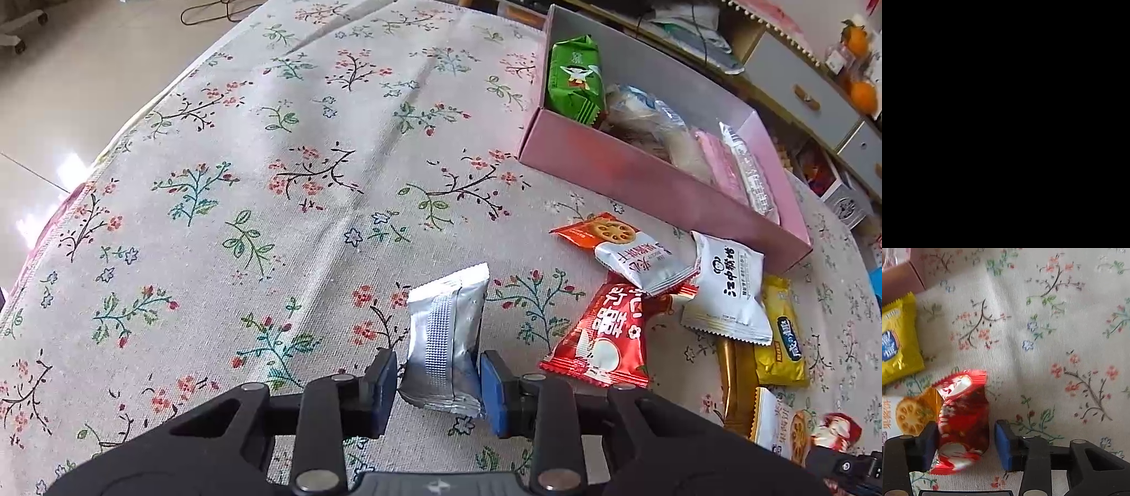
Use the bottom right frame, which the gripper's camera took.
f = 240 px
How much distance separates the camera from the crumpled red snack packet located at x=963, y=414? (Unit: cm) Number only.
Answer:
12.2
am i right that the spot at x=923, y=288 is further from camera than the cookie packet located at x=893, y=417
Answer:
Yes
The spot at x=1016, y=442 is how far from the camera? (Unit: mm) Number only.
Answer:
98
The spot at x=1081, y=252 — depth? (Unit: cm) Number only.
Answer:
22.6
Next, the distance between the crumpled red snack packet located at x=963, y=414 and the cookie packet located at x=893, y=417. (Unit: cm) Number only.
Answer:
7.3
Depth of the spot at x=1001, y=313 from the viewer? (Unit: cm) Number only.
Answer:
20.6
